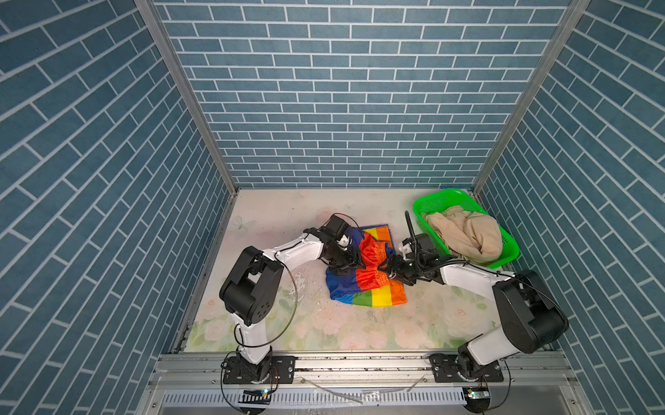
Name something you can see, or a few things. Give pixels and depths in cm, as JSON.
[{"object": "aluminium base rail", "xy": [561, 370], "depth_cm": 76.9}]
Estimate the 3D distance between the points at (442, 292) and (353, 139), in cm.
68.9
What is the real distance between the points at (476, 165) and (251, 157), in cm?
102.2
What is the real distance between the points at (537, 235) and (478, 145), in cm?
43.2
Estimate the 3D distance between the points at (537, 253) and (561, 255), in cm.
9.8
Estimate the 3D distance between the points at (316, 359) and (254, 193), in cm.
80.0
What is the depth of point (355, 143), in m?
1.083
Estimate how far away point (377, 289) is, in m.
0.881
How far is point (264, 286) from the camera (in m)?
0.487
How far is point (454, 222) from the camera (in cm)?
101.7
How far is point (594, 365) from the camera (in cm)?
68.7
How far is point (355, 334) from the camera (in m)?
0.822
